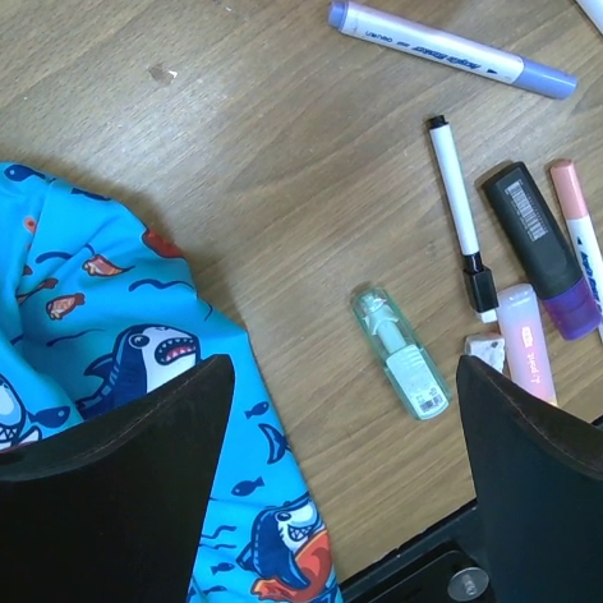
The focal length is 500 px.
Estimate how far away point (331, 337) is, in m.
0.27
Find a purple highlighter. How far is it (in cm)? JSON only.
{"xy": [538, 242], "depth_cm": 26.2}
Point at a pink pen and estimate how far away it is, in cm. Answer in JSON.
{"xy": [519, 314], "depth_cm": 27.6}
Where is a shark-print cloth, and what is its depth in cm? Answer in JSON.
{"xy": [78, 309], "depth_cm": 20.7}
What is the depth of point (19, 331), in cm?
20.4
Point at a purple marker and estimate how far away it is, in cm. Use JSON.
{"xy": [357, 21], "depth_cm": 21.5}
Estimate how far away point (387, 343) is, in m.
0.27
